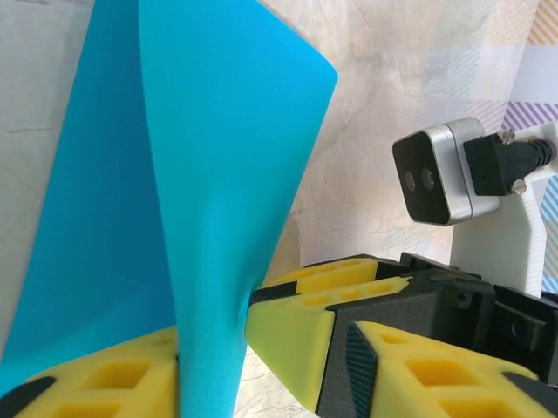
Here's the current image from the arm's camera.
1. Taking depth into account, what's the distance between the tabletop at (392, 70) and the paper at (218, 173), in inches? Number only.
5.6
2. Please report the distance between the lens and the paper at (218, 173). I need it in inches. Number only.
4.7
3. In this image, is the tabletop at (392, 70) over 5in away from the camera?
yes
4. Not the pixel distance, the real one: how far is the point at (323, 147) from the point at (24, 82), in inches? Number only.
4.9
